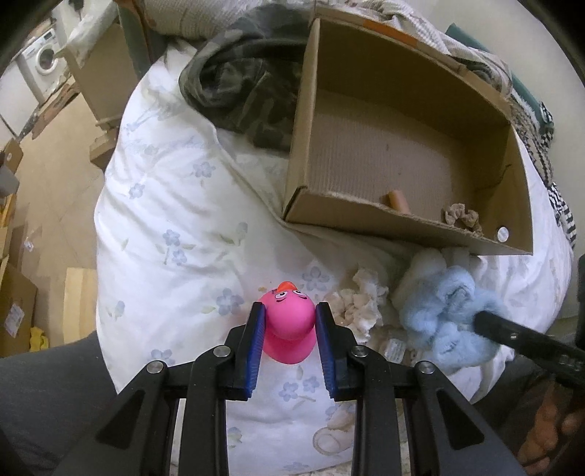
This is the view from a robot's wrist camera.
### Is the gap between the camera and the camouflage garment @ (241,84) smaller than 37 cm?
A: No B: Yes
B

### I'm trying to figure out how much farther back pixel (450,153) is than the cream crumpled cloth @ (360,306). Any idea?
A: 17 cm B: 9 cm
B

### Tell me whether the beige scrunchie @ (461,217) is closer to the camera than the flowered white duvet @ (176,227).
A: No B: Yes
A

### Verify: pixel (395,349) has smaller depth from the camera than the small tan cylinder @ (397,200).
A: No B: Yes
B

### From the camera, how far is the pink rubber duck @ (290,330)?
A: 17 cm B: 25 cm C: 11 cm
C

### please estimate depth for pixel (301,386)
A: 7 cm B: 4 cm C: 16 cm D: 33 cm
C

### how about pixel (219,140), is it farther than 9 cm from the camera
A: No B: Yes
B

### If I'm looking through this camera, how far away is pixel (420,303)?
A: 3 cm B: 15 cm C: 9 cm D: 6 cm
B

